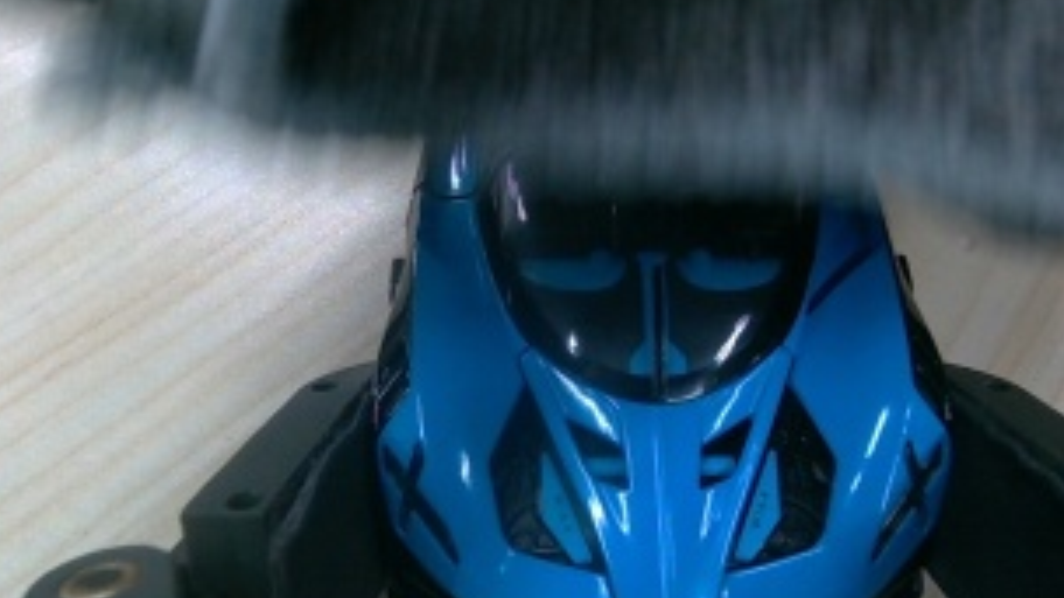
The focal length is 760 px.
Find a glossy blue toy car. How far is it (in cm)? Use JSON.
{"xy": [656, 386], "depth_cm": 8.1}
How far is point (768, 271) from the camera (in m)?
0.09
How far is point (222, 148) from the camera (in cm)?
14.1
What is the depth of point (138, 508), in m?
0.11
